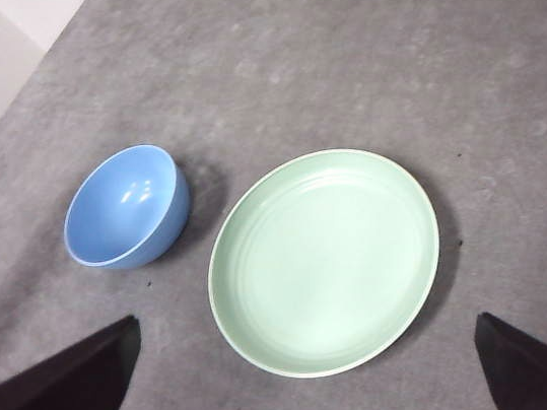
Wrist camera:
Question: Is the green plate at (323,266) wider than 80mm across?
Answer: yes

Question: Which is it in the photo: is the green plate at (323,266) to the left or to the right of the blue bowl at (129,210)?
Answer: right

